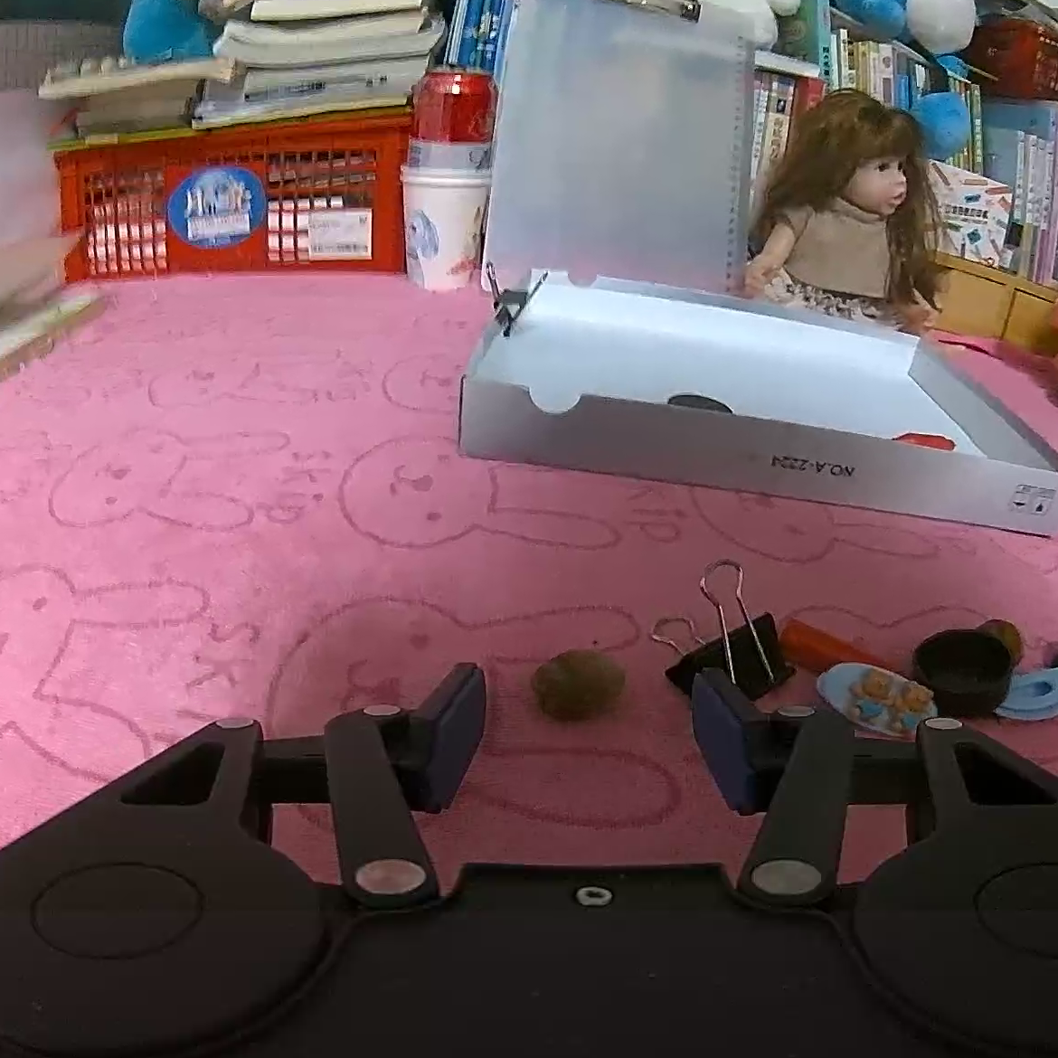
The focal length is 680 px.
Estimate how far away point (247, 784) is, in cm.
7.3
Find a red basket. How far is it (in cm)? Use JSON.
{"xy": [236, 203], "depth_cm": 50.7}
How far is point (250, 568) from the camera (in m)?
0.202
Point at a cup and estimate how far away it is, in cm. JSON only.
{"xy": [448, 193], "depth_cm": 47.5}
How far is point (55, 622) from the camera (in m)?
0.163
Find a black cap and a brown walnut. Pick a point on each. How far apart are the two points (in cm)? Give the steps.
Black cap: at (961, 670), depth ≈ 19.1 cm
Brown walnut: at (577, 686), depth ≈ 16.6 cm
Gap across the image ≈ 12.3 cm
Depth gap = 19.1 - 16.6 = 2.5 cm
Distance = sqrt(gap across the image^2 + depth gap^2) = sqrt(12.3^2 + 2.5^2) = 12.6 cm
